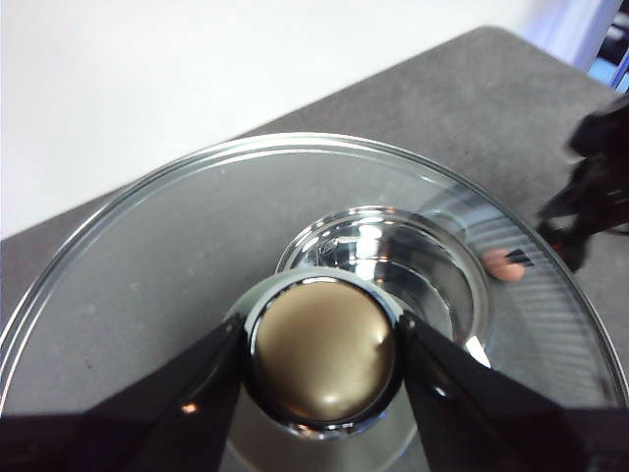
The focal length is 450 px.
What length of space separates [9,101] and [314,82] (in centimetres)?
50.8

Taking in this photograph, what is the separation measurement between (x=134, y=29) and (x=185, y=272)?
346 mm

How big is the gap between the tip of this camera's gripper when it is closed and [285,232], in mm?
579

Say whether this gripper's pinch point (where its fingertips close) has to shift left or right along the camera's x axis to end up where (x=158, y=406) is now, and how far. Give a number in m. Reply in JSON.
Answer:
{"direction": "left", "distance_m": 0.029}

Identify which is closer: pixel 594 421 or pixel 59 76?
pixel 594 421

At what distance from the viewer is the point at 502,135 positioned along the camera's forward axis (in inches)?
32.64

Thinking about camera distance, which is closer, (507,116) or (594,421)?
(594,421)

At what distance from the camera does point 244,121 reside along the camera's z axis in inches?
33.06

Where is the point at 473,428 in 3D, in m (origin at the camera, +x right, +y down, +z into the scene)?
(0.029, 0.037, 0.086)

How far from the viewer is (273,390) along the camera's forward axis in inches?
4.25

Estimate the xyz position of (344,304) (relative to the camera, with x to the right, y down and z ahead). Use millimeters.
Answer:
(6, 18, 117)

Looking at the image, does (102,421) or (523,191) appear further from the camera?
(523,191)

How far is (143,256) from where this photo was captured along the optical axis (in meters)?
0.687

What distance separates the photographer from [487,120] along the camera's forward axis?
856 millimetres

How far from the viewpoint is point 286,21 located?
0.748 metres

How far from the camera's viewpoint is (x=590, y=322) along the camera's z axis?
198 mm

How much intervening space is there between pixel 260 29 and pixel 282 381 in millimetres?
731

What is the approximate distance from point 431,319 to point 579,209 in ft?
0.629

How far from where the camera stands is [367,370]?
11.0 cm

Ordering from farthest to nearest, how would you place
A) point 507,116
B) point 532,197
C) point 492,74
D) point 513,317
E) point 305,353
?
point 492,74, point 507,116, point 532,197, point 513,317, point 305,353

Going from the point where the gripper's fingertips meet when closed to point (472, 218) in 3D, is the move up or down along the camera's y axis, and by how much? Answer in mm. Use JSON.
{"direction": "up", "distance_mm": 37}

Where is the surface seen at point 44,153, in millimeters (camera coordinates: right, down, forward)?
(-406, -121, 658)

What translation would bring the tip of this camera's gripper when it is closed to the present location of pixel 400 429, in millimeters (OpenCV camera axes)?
(24, 32, 5)

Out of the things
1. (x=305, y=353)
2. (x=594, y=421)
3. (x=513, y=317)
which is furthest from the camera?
(x=513, y=317)

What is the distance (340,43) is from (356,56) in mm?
60

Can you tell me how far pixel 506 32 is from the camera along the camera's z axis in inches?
41.13

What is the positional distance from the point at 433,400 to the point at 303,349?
0.033 m
